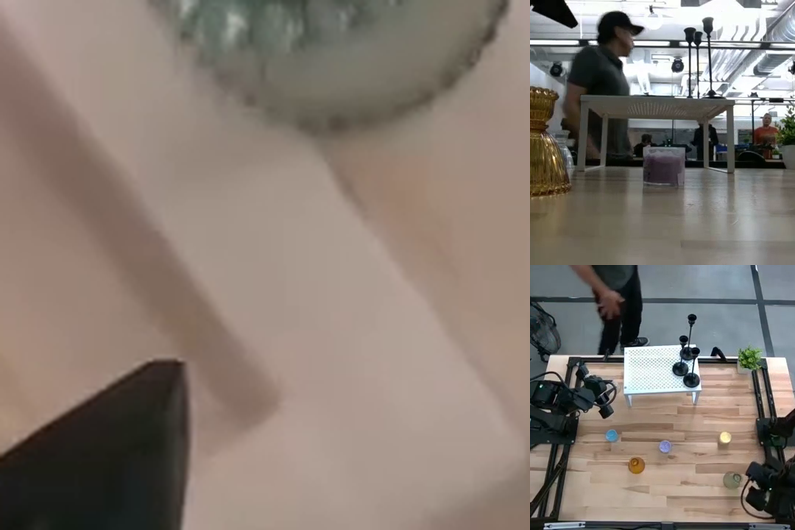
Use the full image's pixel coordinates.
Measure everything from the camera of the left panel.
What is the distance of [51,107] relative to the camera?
0.210 metres

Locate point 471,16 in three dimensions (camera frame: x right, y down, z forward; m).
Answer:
(0.038, -0.046, 0.181)

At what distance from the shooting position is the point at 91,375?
22.2 cm

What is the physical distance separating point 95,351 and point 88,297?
1.2 centimetres

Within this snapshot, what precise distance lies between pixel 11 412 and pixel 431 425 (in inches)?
3.62

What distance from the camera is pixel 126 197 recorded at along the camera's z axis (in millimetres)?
212

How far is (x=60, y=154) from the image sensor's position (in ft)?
0.696

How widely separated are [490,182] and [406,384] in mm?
45

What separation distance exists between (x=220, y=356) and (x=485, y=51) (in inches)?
3.27

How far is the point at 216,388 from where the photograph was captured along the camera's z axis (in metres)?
0.216

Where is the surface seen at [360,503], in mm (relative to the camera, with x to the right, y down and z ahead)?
(21, 51, 216)

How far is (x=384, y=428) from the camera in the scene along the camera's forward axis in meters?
0.211

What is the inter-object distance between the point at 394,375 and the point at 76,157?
3.14 inches

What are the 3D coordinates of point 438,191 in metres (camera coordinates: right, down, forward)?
(0.035, -0.015, 0.198)

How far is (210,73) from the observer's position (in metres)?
0.200

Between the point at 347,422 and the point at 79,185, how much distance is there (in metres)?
0.075

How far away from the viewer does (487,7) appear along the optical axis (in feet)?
0.601

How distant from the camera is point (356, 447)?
8.39 inches
